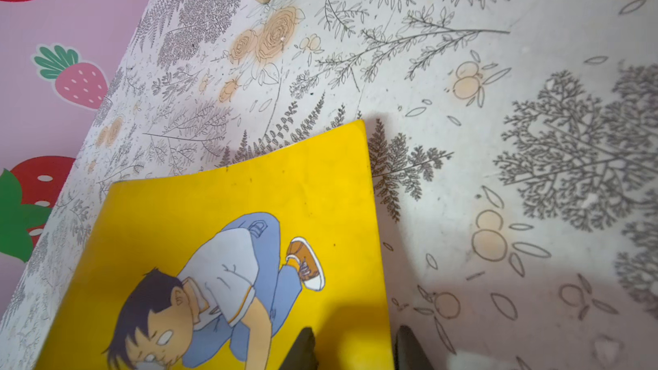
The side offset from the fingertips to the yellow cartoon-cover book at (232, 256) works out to 5.8 cm left.
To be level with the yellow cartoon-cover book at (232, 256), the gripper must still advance 4.2 cm.
